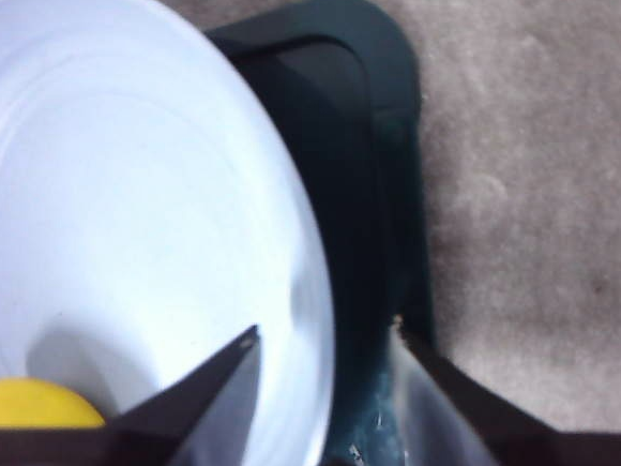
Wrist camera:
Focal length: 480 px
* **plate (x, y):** x=138, y=203
